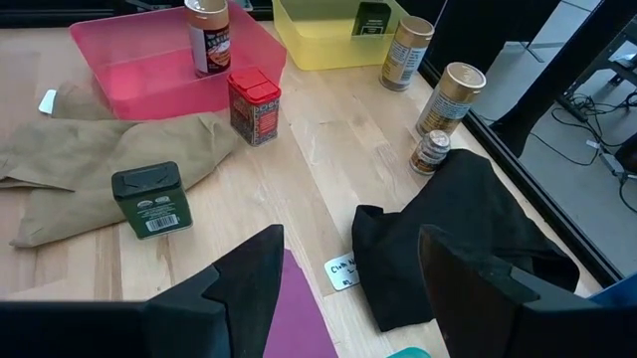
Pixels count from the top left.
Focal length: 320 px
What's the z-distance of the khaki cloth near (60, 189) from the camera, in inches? 13.9 inches
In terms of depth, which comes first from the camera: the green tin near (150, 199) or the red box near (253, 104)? The green tin
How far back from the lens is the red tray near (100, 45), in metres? 0.477 metres
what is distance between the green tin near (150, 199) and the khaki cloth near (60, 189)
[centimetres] 13.8 centimetres
